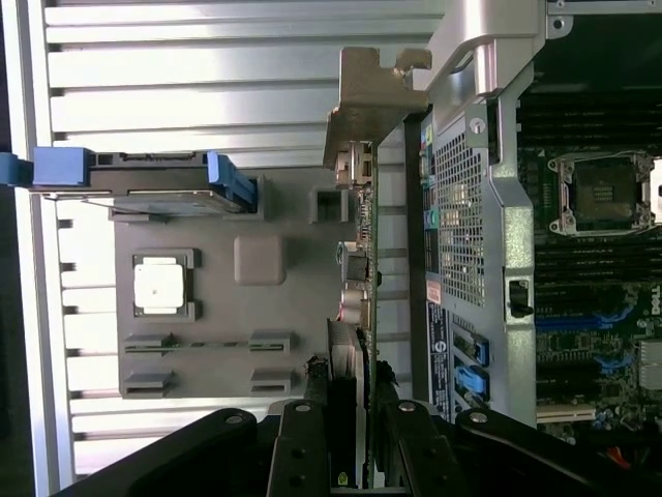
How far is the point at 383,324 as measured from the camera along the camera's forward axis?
387mm

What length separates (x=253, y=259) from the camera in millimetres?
235

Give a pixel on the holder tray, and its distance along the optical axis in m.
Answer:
(289, 332), 0.379 m

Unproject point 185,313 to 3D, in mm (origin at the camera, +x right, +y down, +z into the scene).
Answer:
(-129, 53, 362)

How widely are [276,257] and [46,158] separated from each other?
0.134 meters

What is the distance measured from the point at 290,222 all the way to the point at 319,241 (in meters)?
0.032

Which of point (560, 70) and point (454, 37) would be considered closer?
point (454, 37)

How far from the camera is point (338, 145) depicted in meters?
0.145

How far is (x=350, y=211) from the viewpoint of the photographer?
37.1 cm

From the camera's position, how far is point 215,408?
1.262 ft

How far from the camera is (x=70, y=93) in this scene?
1.229 feet

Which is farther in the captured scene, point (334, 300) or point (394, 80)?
point (334, 300)

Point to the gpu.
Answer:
(364,259)

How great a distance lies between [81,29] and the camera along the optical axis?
0.372 m

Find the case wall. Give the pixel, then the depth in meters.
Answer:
(486, 207), 0.236 meters

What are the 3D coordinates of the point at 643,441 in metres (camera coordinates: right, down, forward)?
(0.285, 0.171, 0.366)

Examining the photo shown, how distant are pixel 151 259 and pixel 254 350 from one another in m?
0.122

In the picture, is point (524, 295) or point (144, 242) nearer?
point (524, 295)

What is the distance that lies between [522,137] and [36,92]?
445 mm

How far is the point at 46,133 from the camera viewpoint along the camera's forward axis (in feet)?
1.222
